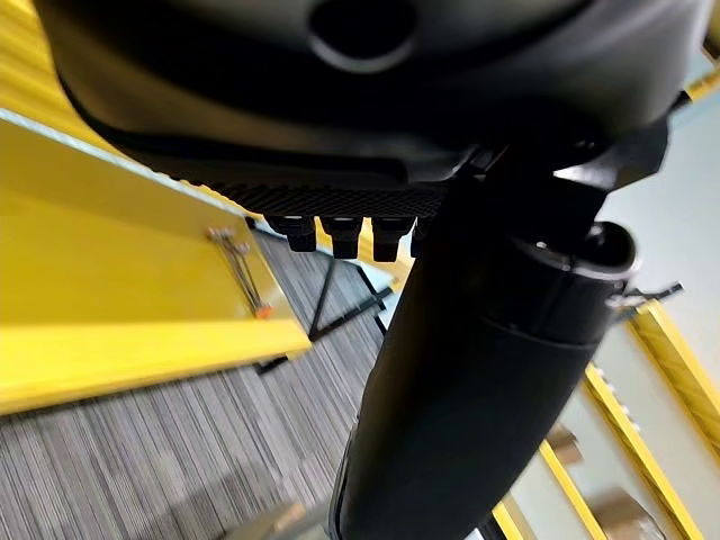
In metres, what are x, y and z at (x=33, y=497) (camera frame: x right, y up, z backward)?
(-0.499, -0.308, -0.476)

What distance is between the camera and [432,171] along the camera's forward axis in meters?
0.064

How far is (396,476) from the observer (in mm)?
94

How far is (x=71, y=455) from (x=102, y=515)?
0.110 meters

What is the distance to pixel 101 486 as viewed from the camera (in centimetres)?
55.5

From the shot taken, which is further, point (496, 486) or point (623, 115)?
point (496, 486)

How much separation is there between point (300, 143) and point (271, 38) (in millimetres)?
16

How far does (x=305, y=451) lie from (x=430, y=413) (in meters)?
1.028

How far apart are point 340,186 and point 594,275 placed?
0.179 ft

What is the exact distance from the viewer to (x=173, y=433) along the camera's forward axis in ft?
2.307

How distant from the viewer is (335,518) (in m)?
0.119

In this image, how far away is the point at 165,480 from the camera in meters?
0.642

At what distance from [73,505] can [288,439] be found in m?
0.504

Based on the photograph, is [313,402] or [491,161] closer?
[491,161]

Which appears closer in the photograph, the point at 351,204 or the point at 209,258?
the point at 351,204

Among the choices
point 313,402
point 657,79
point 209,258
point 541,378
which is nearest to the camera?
point 657,79

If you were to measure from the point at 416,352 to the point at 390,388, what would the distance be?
1.4 centimetres

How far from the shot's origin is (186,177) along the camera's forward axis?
0.066 meters

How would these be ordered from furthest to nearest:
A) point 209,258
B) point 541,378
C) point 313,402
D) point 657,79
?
1. point 313,402
2. point 209,258
3. point 541,378
4. point 657,79

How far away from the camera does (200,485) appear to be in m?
0.692

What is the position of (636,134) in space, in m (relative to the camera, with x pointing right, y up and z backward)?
(0.046, 0.027, -0.060)

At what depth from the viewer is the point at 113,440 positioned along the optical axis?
60.6 centimetres

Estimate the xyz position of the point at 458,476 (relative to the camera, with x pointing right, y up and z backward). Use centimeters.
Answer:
(2.2, -5.2, -9.2)
